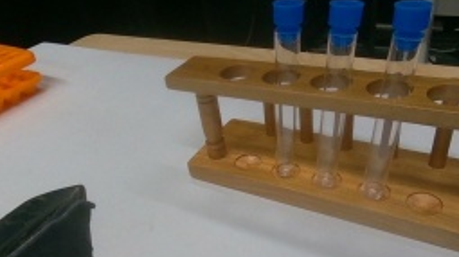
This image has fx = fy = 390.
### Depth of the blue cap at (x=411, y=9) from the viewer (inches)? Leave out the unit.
6.8

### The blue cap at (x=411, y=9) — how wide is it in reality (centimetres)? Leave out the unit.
1.4

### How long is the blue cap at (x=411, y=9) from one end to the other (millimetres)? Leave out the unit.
21

